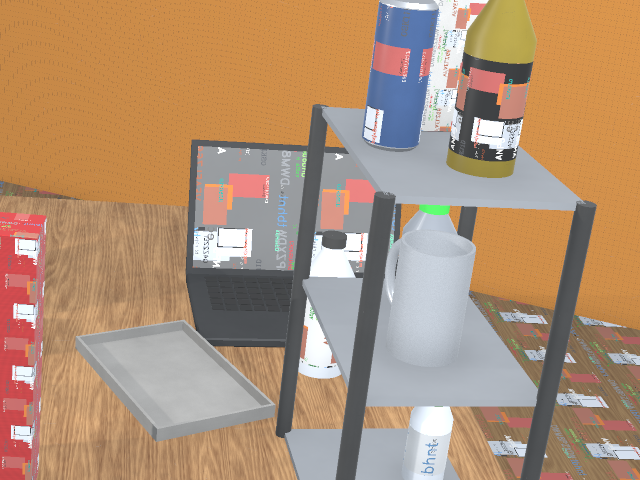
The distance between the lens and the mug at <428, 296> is 106 cm.
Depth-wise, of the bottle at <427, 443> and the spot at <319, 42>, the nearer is the bottle at <427, 443>.
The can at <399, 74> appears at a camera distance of 103 cm.
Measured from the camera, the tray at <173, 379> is 140 cm away.
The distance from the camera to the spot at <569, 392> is 297 cm.
